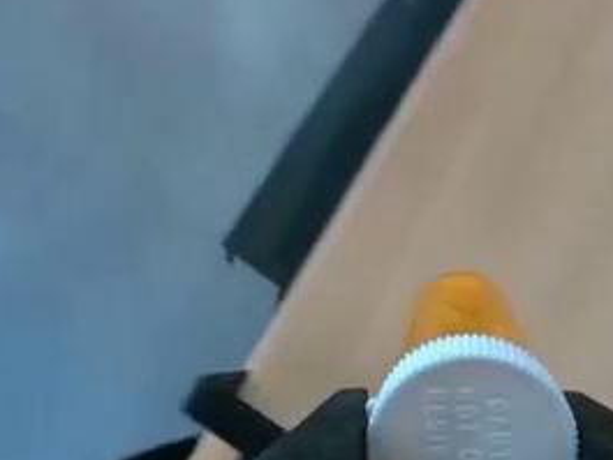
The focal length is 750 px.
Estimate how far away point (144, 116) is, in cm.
136.2
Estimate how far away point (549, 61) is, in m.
0.218
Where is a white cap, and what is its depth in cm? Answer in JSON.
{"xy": [475, 442], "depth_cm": 8.8}
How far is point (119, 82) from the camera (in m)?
1.373
